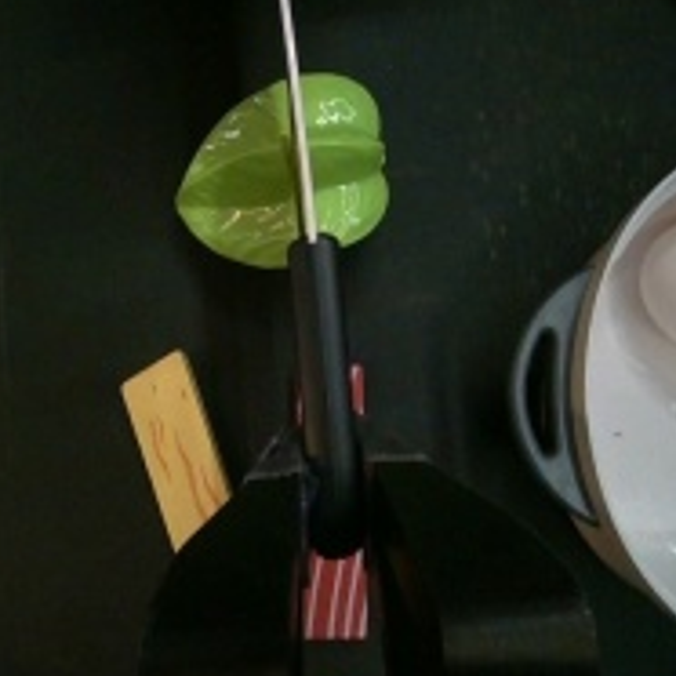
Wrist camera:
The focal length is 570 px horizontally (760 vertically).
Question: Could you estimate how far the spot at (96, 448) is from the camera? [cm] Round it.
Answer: 23cm.

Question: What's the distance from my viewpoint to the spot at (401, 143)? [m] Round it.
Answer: 0.25m.

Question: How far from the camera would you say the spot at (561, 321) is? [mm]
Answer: 188mm.

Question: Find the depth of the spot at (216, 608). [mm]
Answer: 72mm.

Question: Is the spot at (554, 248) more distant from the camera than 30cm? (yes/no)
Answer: No.

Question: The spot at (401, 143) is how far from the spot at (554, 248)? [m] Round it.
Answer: 0.07m.

